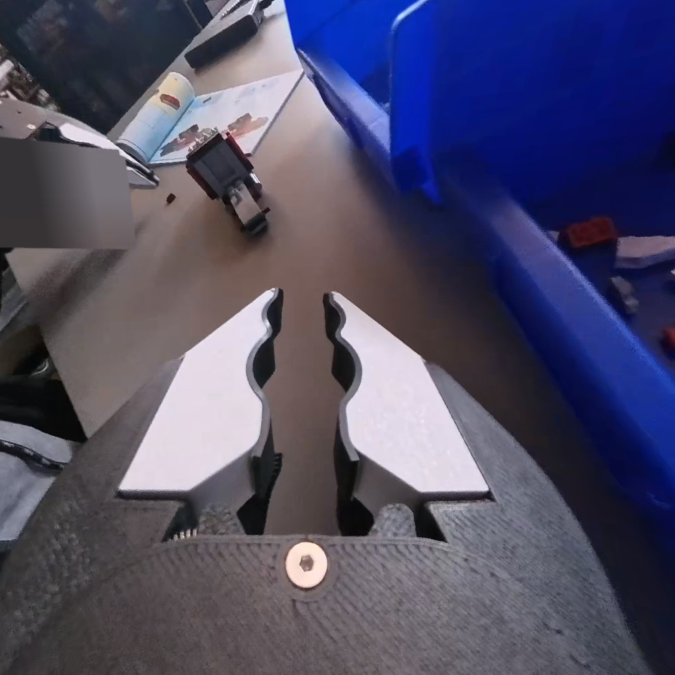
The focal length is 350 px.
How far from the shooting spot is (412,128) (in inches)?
6.04

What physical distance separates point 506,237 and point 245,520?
0.163 m

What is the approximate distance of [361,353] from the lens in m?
0.101

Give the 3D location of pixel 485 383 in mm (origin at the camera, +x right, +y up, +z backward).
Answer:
(61, -19, -156)

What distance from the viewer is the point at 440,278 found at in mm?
187

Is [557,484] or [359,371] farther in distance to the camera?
[557,484]

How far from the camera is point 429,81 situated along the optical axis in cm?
13.8

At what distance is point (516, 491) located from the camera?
0.070 meters

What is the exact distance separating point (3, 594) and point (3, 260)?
0.484 m

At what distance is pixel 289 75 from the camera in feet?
1.206

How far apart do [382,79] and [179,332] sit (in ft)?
0.869

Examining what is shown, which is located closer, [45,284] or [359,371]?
[359,371]

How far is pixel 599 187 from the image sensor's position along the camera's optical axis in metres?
0.172

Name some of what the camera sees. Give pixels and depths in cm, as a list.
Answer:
- blue bins (543, 93): 14.0 cm
- model (228, 182): 27.9 cm

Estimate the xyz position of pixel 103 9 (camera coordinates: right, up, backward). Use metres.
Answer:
(-0.577, 0.804, -0.772)

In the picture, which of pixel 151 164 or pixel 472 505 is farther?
pixel 151 164

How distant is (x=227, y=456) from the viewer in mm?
69

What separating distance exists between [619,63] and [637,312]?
0.094 meters
